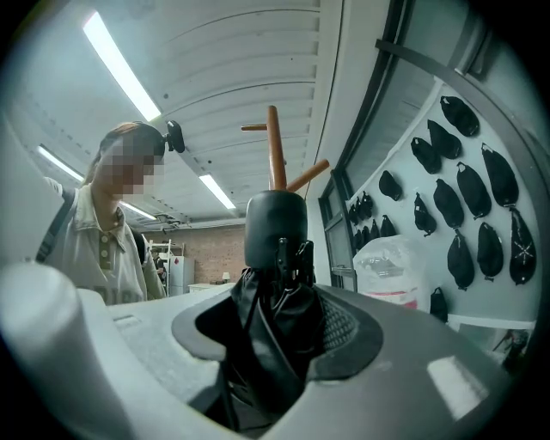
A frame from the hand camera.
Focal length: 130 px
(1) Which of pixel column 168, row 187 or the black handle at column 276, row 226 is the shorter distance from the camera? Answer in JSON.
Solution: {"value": "black handle at column 276, row 226"}
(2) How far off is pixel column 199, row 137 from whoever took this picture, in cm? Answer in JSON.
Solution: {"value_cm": 140}
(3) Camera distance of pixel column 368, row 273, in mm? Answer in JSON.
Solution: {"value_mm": 373}
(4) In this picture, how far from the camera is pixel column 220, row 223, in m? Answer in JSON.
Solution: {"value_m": 3.68}
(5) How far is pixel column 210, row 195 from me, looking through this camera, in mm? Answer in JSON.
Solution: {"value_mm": 2741}
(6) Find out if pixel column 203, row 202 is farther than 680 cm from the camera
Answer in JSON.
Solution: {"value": false}
